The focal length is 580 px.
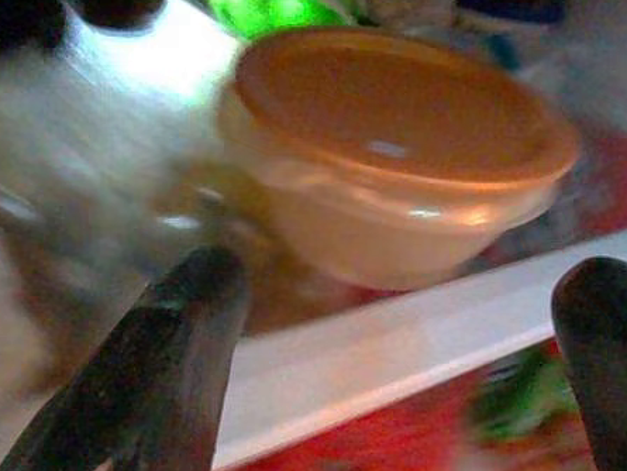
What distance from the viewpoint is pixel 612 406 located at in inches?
3.04

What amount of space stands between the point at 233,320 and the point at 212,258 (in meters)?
0.011

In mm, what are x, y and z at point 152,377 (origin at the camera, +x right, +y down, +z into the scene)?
(-18, 16, 67)

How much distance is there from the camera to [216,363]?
0.277 feet

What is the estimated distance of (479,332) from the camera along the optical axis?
195mm

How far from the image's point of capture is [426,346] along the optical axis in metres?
0.186

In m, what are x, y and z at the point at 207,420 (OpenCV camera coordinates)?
(-0.015, 0.026, 0.080)

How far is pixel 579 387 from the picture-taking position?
0.089 meters

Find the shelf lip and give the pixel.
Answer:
(471, 323)

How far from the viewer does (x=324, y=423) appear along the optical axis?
164 millimetres

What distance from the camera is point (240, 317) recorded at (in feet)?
0.328

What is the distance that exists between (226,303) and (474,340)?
0.411 ft

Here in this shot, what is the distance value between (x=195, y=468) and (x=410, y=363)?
4.51 inches

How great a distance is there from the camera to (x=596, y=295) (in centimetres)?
8.6
